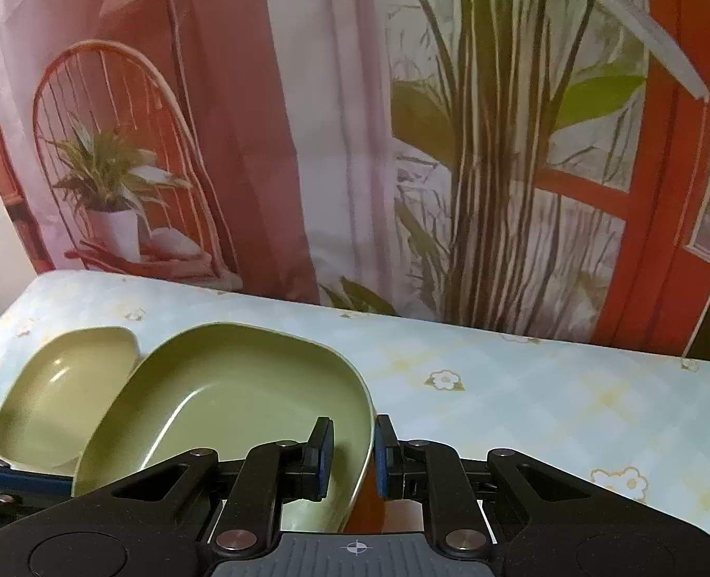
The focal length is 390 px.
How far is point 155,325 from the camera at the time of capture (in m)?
0.35

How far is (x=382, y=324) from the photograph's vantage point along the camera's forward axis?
335mm

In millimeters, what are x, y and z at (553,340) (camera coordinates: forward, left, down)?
(298, -168, 41)

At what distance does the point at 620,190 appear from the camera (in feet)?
0.78

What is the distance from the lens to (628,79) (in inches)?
7.49

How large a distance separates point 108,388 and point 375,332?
233 millimetres

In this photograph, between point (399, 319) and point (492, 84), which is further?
point (399, 319)

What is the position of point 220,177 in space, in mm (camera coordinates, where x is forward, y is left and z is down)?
(388, 142, -121)

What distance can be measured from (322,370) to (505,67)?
234 mm

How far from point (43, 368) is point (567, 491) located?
40.3 centimetres

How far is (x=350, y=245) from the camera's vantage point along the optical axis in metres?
0.38

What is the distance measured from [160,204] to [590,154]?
1.518 ft

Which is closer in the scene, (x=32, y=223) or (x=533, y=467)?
(x=533, y=467)

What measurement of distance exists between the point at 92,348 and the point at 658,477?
459mm

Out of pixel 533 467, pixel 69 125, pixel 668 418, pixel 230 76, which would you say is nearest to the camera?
pixel 533 467

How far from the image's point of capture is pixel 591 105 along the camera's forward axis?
21.5 centimetres

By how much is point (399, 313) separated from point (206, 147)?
269mm

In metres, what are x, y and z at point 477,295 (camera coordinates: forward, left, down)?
(0.350, -0.113, 0.005)

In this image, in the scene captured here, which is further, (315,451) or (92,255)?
(92,255)

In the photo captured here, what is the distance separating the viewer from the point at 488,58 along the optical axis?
22.8 cm

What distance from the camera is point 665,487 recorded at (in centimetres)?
16.1

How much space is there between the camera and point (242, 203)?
0.40m

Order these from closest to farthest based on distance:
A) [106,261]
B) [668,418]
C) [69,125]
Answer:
[668,418]
[69,125]
[106,261]
